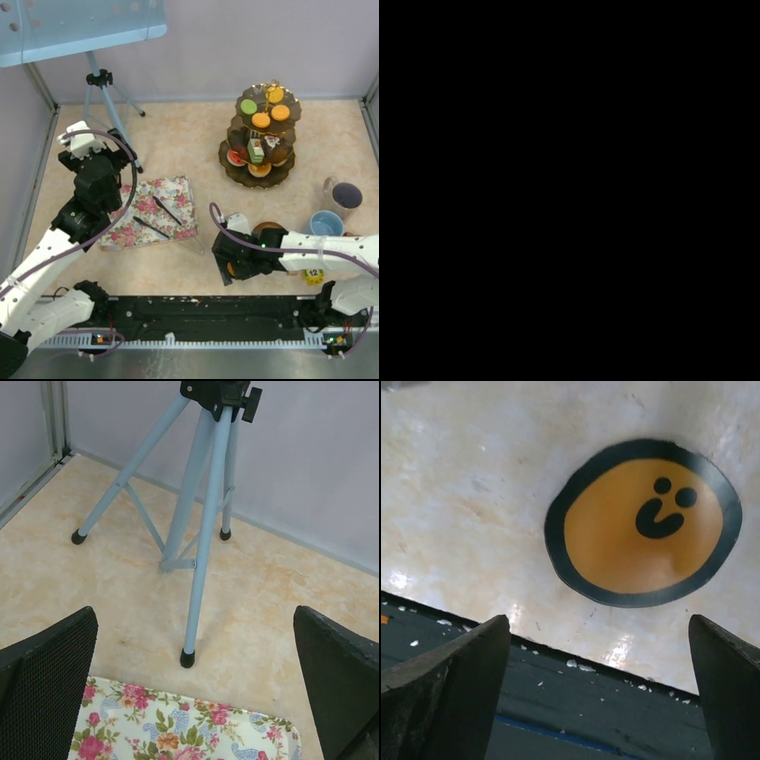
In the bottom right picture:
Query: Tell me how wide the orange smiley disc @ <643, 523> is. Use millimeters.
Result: roughly 83mm
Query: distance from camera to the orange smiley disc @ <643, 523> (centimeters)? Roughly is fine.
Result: roughly 16cm
